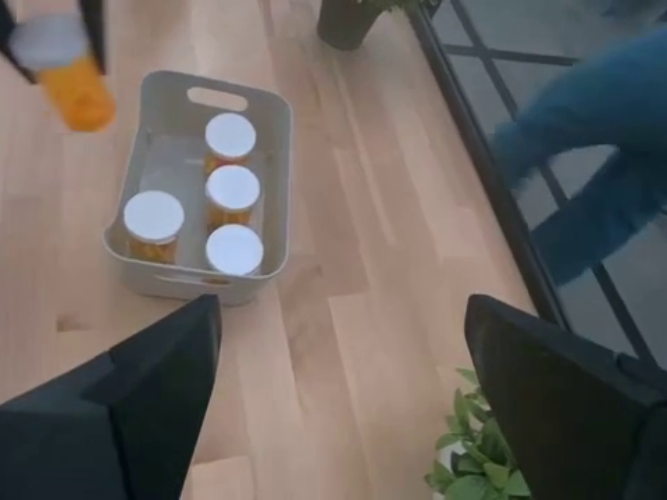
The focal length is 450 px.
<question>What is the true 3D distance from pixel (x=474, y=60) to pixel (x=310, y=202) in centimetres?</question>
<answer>The vector from pixel (x=474, y=60) to pixel (x=310, y=202) has a length of 206.5 centimeters.</answer>
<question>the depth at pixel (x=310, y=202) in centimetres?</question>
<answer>The distance between the camera and pixel (x=310, y=202) comes out to 47.5 centimeters.</answer>
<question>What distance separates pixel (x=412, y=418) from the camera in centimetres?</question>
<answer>Seen from the camera, pixel (x=412, y=418) lies at a depth of 39.8 centimeters.</answer>
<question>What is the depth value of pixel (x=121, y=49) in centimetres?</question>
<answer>The distance between the camera and pixel (x=121, y=49) comes out to 48.5 centimeters.</answer>
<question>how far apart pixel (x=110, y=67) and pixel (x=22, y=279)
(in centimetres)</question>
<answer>The vector from pixel (x=110, y=67) to pixel (x=22, y=279) has a length of 25.8 centimeters.</answer>
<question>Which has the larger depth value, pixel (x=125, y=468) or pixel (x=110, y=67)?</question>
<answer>Looking at pixel (x=125, y=468) and pixel (x=110, y=67), the one further back is pixel (x=110, y=67).</answer>
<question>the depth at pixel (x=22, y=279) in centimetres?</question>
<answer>The estimated depth of pixel (x=22, y=279) from the camera is 33.9 centimeters.</answer>
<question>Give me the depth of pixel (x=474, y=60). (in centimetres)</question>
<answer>From the lens, pixel (x=474, y=60) is about 221.9 centimeters away.</answer>
